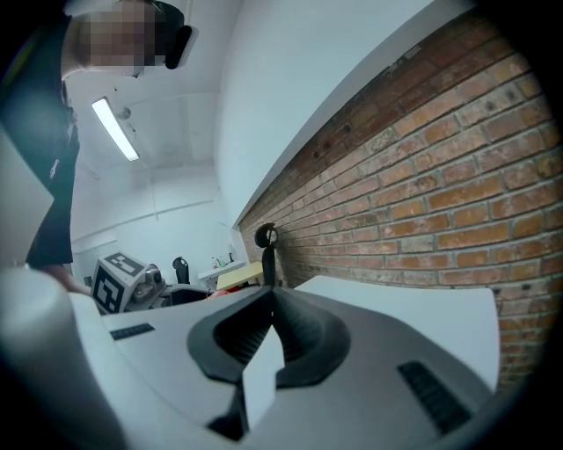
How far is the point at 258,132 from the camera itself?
71.4cm

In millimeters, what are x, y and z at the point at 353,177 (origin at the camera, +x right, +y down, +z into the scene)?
(280, -178, 455)

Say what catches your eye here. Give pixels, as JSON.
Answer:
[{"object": "brick wall", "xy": [440, 203]}, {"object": "table", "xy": [422, 308]}]

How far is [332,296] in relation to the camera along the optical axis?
1.637 feet

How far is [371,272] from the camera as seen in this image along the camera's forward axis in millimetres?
462

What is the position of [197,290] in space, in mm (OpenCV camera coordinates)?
(-148, 120, 203)

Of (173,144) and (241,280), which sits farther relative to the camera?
(173,144)

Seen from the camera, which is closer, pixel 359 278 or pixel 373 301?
pixel 373 301

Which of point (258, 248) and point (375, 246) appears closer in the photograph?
point (375, 246)

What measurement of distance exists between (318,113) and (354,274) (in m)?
0.668

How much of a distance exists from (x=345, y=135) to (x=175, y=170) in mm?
3137

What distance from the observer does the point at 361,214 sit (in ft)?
1.522

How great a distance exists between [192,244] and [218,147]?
1705 millimetres

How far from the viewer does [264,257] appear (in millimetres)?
842

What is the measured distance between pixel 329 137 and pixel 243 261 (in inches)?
82.76

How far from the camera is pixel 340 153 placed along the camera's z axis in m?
0.468

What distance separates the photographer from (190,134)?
1.825m

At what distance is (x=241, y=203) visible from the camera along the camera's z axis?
1.384 metres
